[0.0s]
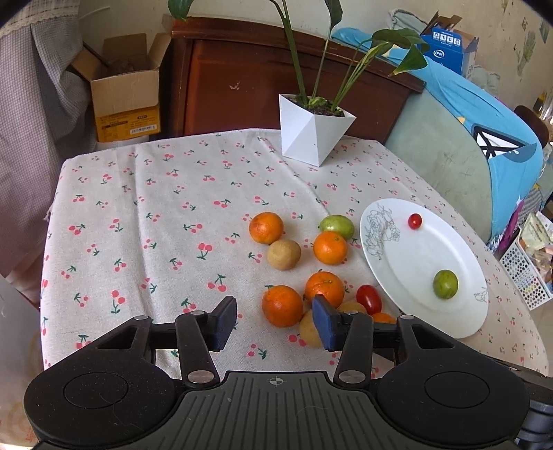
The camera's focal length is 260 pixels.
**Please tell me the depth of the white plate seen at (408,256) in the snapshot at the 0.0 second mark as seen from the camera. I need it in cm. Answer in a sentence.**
The depth is 27.4 cm.

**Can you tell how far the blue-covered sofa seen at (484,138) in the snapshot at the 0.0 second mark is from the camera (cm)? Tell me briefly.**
Close to 33.7 cm.

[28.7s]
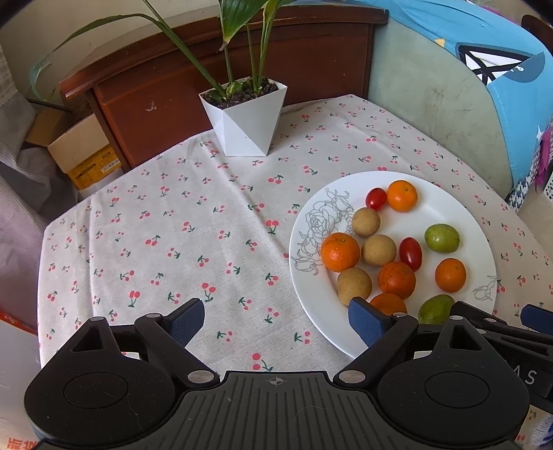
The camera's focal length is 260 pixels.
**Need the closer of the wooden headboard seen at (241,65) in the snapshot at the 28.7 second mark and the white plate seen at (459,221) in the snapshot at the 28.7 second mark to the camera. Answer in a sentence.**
That would be the white plate.

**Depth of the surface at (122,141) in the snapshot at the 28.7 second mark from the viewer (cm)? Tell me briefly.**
Somewhere near 29.3 cm.

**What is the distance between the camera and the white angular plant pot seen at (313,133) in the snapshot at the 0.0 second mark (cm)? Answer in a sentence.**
The camera is 31.9 cm from the white angular plant pot seen at (313,133) in the snapshot at the 0.0 second mark.

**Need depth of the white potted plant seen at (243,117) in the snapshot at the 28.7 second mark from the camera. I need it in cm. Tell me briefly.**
Approximately 26.3 cm.

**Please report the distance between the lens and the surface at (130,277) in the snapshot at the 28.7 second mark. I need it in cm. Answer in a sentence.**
It's roughly 22.9 cm from the lens.

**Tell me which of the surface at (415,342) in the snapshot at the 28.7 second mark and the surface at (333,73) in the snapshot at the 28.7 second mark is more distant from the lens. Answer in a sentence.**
I think the surface at (333,73) in the snapshot at the 28.7 second mark.

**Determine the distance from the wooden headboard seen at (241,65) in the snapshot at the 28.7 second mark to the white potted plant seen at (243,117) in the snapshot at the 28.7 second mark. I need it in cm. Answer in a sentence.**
It comes to 10.7 cm.

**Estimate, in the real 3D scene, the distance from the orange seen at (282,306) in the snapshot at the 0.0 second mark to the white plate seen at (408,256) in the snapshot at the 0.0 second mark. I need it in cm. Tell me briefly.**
Best guess: 18.2 cm.

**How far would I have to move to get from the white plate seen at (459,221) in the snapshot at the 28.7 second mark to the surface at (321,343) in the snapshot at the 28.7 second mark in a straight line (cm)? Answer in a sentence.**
The distance is about 18.9 cm.

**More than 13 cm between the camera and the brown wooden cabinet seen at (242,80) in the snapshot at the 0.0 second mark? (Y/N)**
Y

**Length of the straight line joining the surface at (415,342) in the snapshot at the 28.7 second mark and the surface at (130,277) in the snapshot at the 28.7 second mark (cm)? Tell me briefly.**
Looks like 24.8 cm.

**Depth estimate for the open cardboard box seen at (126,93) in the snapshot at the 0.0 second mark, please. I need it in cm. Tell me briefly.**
Roughly 33.4 cm from the viewpoint.

